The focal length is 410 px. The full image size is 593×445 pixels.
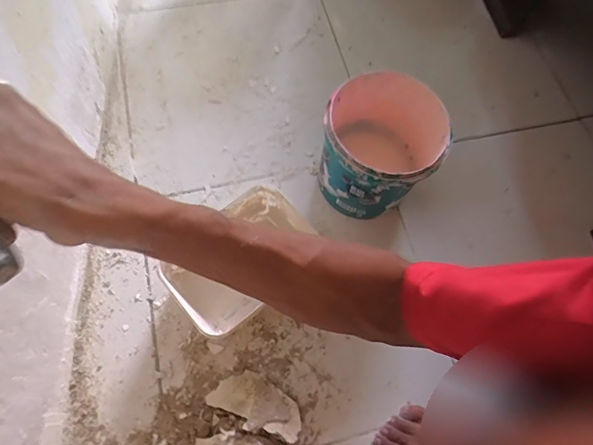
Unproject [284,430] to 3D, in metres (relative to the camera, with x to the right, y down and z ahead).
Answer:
(-0.016, 0.263, 0.515)

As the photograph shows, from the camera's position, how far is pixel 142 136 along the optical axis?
67.7 cm

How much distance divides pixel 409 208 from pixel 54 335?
0.526 meters

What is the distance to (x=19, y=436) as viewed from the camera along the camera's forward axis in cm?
41.8

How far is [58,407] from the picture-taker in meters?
0.503

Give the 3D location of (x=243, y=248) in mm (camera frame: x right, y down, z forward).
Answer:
(-34, 17, 259)

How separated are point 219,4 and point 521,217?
0.673 m

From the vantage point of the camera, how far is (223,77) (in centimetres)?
73.3

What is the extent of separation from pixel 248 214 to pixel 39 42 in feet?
1.108

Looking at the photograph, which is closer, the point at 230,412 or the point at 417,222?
the point at 230,412

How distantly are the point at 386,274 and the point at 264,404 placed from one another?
12.30 inches

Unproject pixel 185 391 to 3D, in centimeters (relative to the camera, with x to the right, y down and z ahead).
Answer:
(-14.6, 22.2, 53.7)

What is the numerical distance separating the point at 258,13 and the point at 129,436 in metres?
0.739

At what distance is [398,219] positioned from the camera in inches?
25.60

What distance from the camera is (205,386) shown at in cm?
54.3

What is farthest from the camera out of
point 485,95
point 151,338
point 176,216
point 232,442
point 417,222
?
point 485,95

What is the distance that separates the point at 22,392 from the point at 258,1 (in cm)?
74.0

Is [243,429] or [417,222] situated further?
[417,222]

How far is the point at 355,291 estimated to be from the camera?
0.997 ft

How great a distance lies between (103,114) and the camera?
0.680m

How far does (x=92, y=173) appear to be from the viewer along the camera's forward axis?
21.6cm

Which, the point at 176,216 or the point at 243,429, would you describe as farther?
the point at 243,429

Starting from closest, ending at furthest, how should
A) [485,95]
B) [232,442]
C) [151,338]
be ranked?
[232,442] < [151,338] < [485,95]
